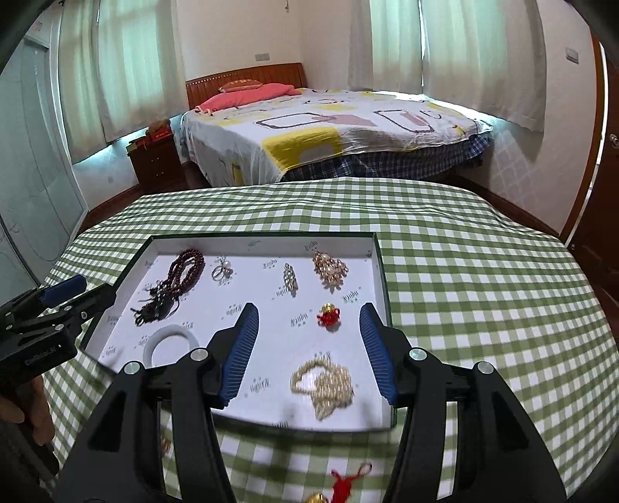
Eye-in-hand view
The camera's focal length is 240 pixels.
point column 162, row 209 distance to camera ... 0.44 meters.
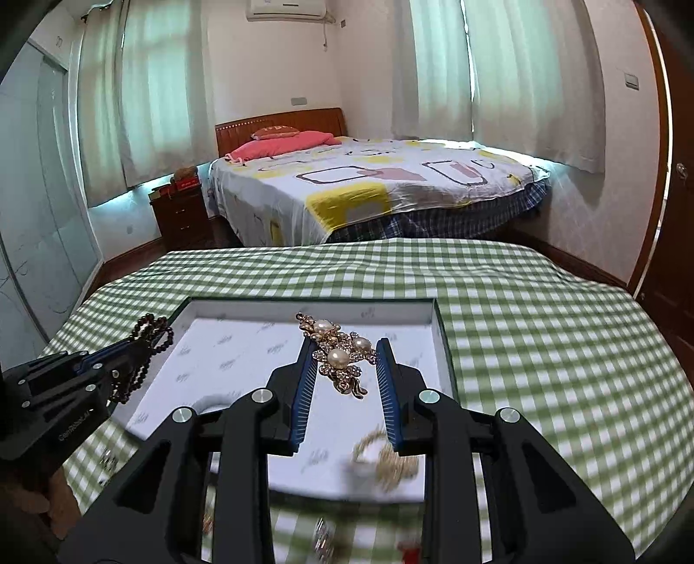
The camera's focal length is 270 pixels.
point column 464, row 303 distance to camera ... 0.32 meters.
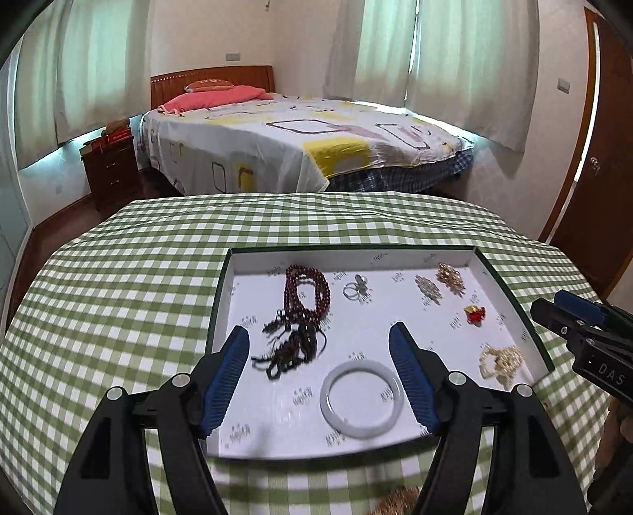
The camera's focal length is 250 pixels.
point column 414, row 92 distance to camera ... 1.37 meters.
